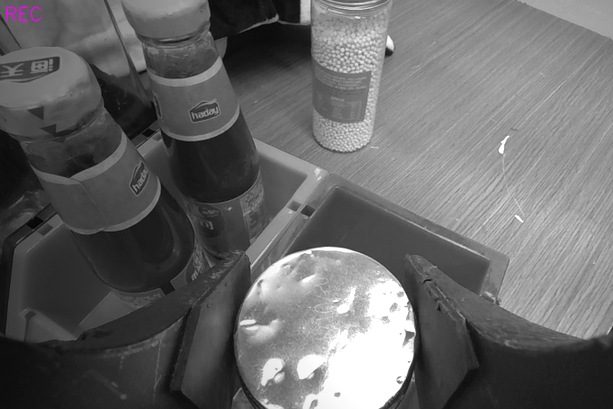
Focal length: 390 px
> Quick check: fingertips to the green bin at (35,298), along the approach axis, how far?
2.7 cm.
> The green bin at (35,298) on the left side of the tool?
Yes.
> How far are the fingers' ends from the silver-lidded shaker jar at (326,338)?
4.7 cm.
